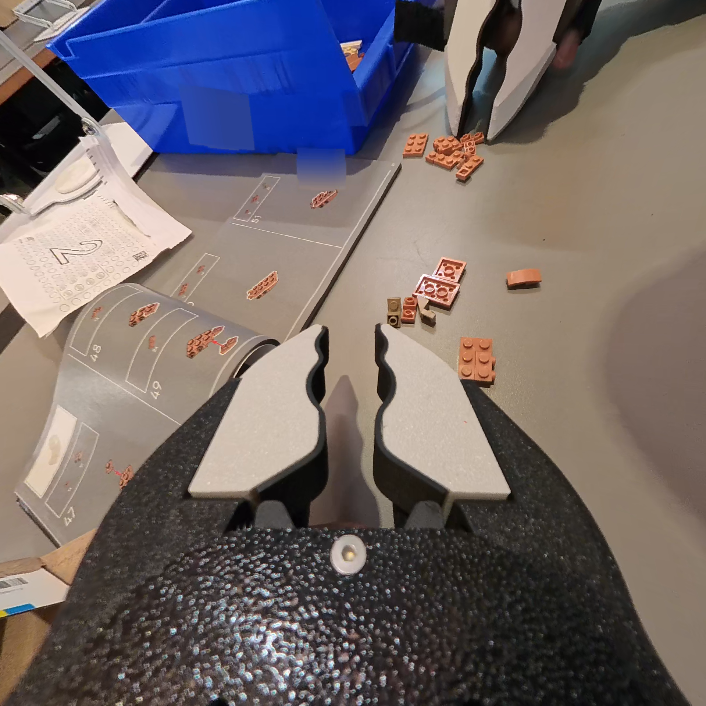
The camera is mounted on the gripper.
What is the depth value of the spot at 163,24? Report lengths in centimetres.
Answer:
Around 20.8 cm
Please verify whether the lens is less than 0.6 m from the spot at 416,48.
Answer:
Yes
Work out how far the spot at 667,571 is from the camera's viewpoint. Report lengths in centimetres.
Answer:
Around 10.9 cm
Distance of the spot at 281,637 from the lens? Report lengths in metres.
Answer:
Around 0.041 m
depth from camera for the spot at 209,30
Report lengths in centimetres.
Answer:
Around 20.1 cm
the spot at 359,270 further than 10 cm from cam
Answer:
Yes
